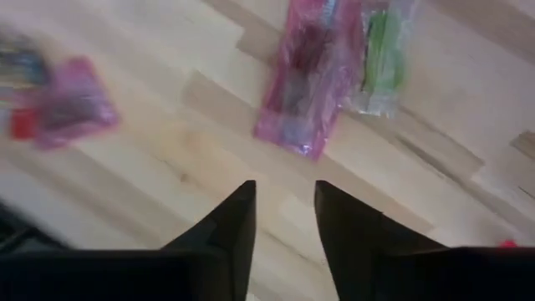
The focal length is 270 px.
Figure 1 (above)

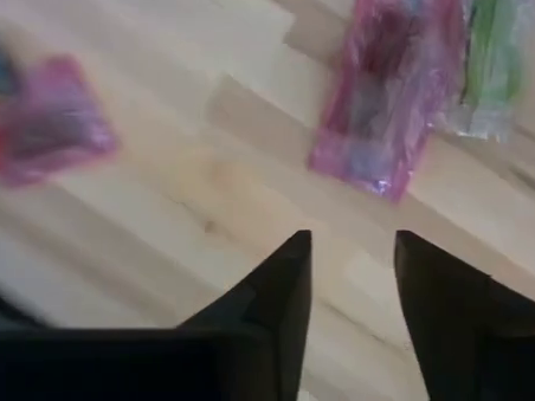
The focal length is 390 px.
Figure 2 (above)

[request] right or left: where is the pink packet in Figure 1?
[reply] Left.
